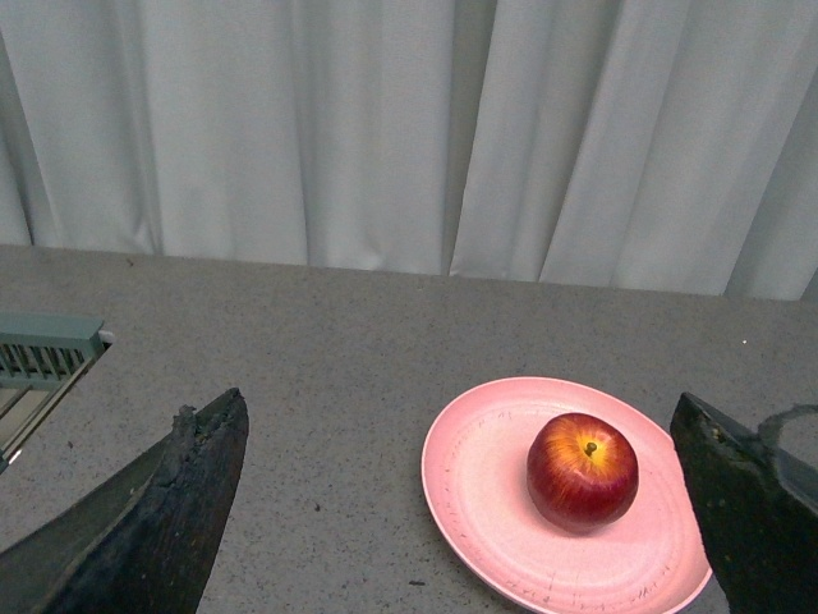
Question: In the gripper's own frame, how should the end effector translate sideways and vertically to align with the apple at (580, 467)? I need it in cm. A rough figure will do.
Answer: 11 centimeters right, then 20 centimeters down

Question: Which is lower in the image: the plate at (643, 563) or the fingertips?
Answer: The plate at (643, 563)

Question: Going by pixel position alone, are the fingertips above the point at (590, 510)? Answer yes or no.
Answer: Yes

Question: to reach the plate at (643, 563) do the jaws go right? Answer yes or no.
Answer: Yes

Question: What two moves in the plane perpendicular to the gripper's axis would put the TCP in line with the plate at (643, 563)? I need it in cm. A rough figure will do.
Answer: 16 centimeters right, then 27 centimeters down

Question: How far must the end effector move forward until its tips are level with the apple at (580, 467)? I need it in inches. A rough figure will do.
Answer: 7 inches

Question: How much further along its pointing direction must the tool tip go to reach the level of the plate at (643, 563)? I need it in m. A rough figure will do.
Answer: 0.15 meters

